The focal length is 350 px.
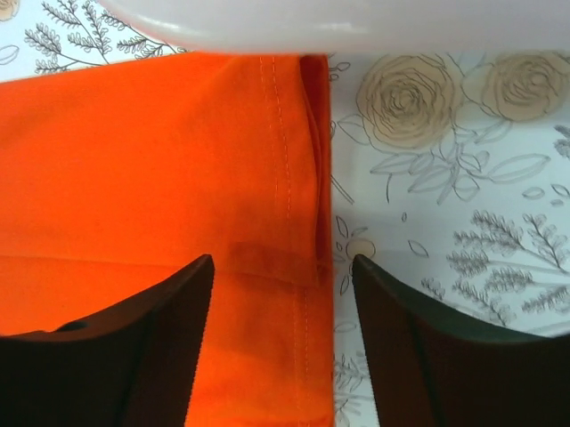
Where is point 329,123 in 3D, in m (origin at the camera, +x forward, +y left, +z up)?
(0.147, -0.018, 0.040)

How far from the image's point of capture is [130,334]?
0.072 meters

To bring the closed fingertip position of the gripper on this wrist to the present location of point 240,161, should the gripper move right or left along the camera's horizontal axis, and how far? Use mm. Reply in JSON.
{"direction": "left", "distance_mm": 19}

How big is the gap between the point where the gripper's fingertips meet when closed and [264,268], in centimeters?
2.1

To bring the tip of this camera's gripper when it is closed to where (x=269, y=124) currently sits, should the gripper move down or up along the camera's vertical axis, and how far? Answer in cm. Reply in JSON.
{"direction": "up", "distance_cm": 6.0}

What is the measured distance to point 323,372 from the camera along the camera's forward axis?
0.563ft

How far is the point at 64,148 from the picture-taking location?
18.9cm

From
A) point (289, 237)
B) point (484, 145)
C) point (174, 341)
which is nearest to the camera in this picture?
point (174, 341)

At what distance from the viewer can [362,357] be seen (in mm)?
165

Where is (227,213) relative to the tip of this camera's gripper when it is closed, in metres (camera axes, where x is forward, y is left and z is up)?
(0.018, 0.026, 0.021)

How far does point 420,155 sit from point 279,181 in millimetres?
60

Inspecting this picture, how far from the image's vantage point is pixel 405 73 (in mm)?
136

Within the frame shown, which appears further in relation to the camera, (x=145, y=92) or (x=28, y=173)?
(x=28, y=173)

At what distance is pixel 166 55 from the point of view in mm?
163

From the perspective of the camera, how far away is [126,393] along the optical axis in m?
0.070

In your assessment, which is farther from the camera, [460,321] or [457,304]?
[457,304]

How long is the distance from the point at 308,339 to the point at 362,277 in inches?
2.24

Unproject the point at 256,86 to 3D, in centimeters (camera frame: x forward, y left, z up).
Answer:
(14.8, 1.2, 5.6)

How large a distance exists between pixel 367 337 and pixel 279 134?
0.293ft

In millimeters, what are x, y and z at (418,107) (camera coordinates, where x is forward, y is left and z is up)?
(137, -52, 44)

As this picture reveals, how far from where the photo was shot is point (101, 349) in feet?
0.201

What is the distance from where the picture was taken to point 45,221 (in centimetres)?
20.3

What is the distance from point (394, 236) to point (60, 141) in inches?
7.13

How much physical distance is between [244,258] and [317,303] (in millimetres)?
41

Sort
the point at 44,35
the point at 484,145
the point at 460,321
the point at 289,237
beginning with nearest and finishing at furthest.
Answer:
1. the point at 460,321
2. the point at 484,145
3. the point at 289,237
4. the point at 44,35

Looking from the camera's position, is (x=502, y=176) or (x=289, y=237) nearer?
(x=502, y=176)

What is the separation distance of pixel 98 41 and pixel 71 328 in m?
0.159
